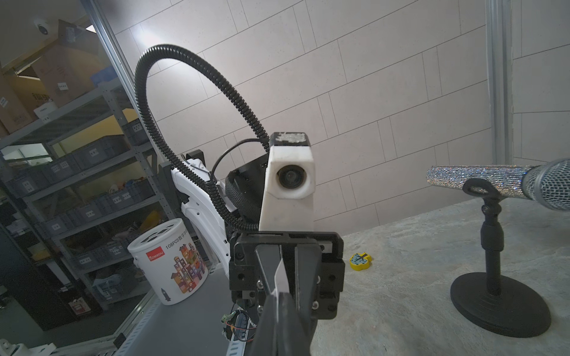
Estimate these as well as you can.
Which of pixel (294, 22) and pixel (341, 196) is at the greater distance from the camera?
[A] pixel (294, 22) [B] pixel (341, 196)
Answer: [B]
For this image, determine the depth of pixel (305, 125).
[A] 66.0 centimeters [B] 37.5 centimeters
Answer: [A]
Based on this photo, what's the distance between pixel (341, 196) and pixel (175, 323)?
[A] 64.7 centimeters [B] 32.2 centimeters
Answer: [A]
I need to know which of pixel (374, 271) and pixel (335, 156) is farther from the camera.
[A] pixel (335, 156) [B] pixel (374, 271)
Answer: [A]
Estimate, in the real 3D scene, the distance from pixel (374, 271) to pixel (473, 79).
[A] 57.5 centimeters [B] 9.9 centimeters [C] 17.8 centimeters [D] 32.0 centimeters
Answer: [A]
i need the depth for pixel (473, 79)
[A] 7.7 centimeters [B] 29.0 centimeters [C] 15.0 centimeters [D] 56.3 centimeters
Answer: [D]
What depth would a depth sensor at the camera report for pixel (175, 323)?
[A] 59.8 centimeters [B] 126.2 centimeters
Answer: [A]
